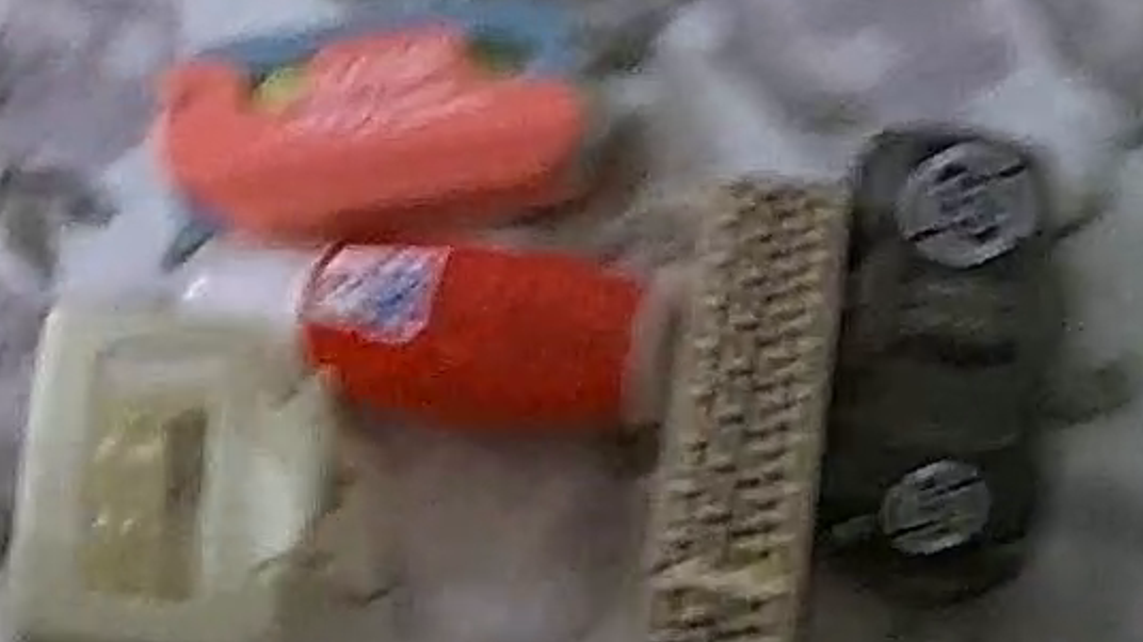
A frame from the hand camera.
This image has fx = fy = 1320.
Imagine a barrier running down the left edge of the frame. Which would be nearer to it sideways, the black toy car near (950, 323) or the red glue bottle near (453, 333)?
=> the red glue bottle
After the wrist spins the camera 360 degrees about its viewing axis, where does the black toy car near (950, 323) appear, right or left?
=> right
